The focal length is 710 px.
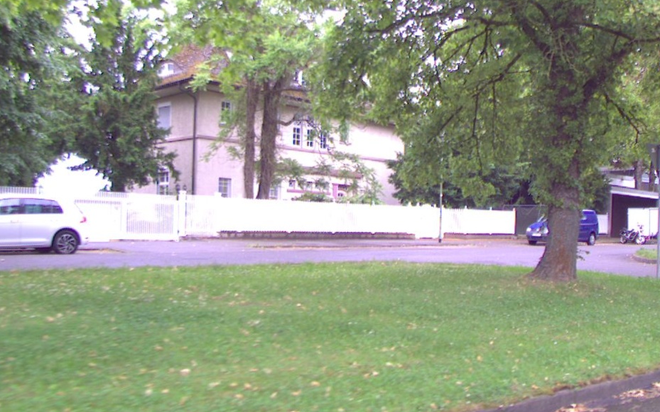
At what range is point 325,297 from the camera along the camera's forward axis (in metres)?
9.79

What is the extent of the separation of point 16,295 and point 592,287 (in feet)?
29.4

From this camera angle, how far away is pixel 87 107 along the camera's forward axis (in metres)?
28.2

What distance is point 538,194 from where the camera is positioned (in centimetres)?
1285

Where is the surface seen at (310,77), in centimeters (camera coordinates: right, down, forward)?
(-34, -220, 1270)

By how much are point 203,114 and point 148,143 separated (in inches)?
167

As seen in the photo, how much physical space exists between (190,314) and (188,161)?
27528 millimetres

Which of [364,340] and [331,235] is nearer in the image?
[364,340]

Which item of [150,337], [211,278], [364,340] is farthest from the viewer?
[211,278]

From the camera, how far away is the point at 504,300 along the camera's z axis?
33.9ft

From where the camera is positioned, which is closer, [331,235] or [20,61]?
[20,61]

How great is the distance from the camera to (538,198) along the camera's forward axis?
12.8 meters

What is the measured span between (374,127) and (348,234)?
508 inches

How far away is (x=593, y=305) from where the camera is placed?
1055cm

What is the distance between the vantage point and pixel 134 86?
104ft

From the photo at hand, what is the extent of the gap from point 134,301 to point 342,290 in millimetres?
3073

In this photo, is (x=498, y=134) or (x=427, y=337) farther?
(x=498, y=134)

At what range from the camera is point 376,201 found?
3421 centimetres

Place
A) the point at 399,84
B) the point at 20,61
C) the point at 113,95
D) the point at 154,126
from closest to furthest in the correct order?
1. the point at 399,84
2. the point at 20,61
3. the point at 113,95
4. the point at 154,126

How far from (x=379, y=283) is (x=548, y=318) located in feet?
10.1

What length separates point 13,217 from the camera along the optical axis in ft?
56.6

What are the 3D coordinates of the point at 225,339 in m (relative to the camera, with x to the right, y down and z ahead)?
(-1.04, 1.30, 7.11)

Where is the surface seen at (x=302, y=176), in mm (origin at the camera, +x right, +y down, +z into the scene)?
(-1440, -1515, 38204)
